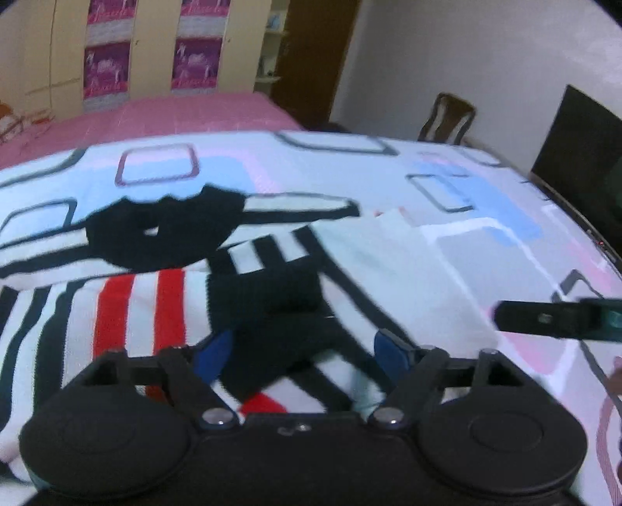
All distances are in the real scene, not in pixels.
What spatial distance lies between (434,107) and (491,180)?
1916 millimetres

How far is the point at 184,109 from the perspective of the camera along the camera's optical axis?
1253 millimetres

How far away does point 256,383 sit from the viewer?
14.1 centimetres

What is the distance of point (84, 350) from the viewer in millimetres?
119

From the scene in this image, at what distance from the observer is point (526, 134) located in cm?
141.5

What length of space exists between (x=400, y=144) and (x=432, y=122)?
1941 millimetres

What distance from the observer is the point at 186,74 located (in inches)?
69.89

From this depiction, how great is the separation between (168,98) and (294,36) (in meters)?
1.679

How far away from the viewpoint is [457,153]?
0.692 m

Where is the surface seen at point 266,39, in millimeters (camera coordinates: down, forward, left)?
(-2150, 2106, 378)

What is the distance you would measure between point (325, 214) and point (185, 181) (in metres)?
0.160

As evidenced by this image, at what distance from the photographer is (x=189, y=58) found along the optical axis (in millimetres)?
1696

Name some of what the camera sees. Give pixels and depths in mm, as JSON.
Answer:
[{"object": "striped garment", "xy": [128, 311], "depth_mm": 144}, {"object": "black cuff", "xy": [272, 311], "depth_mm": 174}]

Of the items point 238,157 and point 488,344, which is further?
point 238,157

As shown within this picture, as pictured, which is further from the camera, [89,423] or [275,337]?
[275,337]

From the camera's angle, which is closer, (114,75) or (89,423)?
(89,423)

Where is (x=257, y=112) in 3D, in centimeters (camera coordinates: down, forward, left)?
(-80.4, 135.8, 25.7)

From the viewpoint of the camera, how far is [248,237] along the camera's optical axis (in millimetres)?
237
